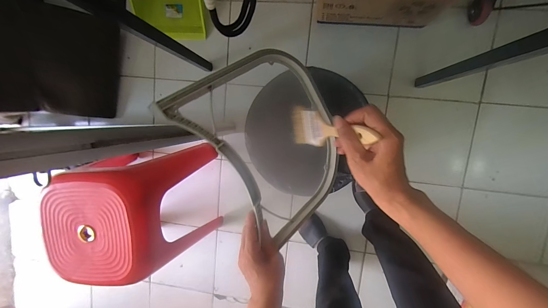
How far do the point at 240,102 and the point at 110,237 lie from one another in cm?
63.1

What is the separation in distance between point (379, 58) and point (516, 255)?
2.800 ft

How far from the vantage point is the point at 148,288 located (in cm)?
116.1

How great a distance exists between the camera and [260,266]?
1.263ft

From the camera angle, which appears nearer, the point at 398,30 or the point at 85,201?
the point at 85,201

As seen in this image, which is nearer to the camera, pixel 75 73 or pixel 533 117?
pixel 533 117

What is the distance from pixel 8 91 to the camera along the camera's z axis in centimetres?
88.0

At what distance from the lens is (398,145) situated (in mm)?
285

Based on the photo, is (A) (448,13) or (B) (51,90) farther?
(B) (51,90)

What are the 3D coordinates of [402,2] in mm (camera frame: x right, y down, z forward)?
(355, -420, 694)

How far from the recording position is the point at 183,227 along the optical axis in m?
1.146

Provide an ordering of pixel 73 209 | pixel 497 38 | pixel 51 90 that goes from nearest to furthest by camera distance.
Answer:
1. pixel 73 209
2. pixel 497 38
3. pixel 51 90

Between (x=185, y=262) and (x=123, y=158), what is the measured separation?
525 mm

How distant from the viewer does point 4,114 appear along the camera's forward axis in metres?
0.931

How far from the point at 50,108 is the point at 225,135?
0.680 metres

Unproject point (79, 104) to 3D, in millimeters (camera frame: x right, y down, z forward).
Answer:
(-794, -203, 1024)

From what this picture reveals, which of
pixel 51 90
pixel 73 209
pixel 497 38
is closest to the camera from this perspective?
pixel 73 209

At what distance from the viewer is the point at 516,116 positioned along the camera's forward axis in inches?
33.58

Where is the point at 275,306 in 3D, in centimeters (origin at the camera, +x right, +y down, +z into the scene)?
(0.3, 23.3, 38.2)

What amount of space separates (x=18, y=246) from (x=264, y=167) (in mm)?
1519

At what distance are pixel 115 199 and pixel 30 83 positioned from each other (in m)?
0.701

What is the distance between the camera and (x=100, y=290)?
1158mm

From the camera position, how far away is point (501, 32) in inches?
31.95
